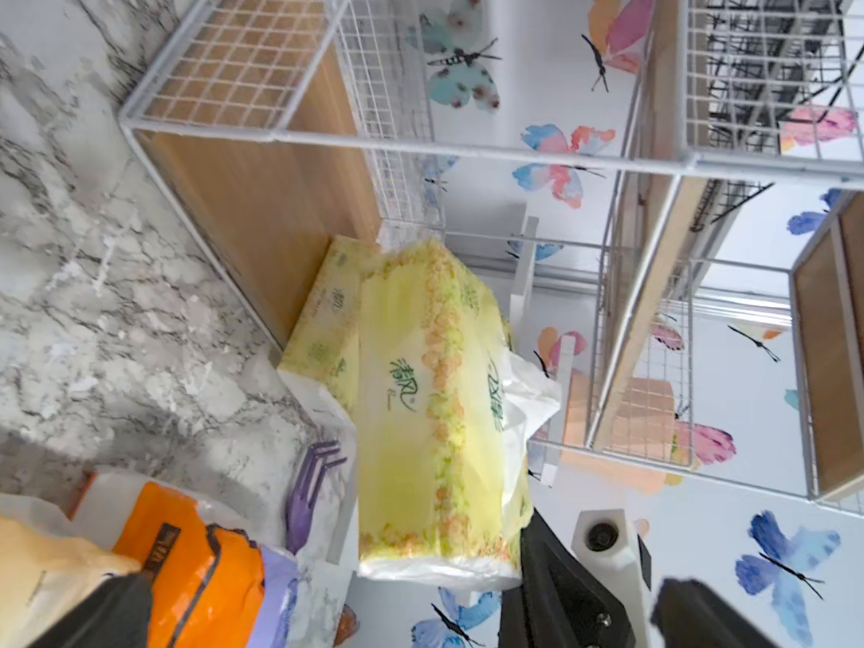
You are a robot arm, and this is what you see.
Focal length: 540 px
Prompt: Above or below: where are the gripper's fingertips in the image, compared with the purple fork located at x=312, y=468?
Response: Below.

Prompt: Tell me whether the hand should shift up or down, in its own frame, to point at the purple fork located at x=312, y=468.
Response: Down.

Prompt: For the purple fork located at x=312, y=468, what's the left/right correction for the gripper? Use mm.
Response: 86 millimeters to the left.

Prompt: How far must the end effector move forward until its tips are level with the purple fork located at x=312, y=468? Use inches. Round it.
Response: 13 inches.

